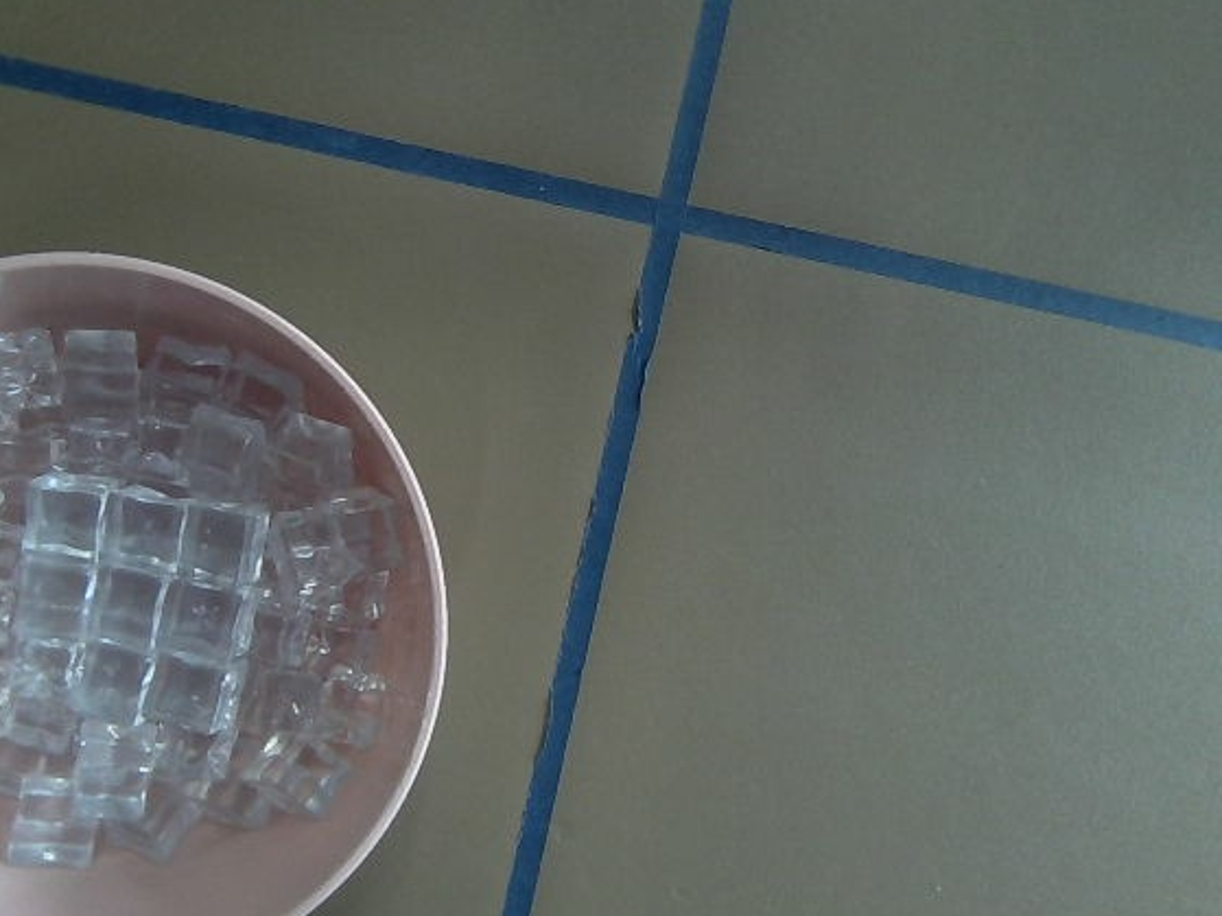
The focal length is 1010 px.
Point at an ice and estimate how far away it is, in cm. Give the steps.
Position in the image: (53, 836)
Endpoints: (48, 867), (61, 778)
Size in the image = √((61 − 48)² + (867 − 778)²) = 90 px
True size ≈ 2.8 cm
Distance from the camera = focal length × true size / size in the image = 1010 × 2.8 / 90 = 31.4 cm
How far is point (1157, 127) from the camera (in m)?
0.369
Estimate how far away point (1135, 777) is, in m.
0.378
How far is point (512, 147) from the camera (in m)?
0.367
